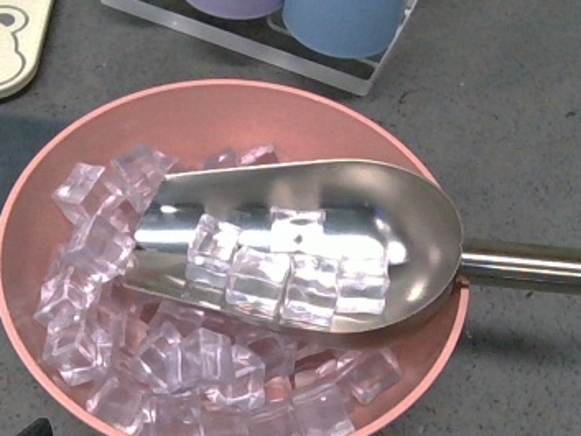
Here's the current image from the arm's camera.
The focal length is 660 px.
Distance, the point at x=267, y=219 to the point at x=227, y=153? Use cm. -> 5.8 centimetres.
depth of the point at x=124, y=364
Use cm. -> 27.3 centimetres.
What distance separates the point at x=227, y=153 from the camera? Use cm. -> 34.0 centimetres.
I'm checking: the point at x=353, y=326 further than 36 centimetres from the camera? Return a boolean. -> False
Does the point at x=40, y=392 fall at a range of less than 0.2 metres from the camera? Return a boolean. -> False
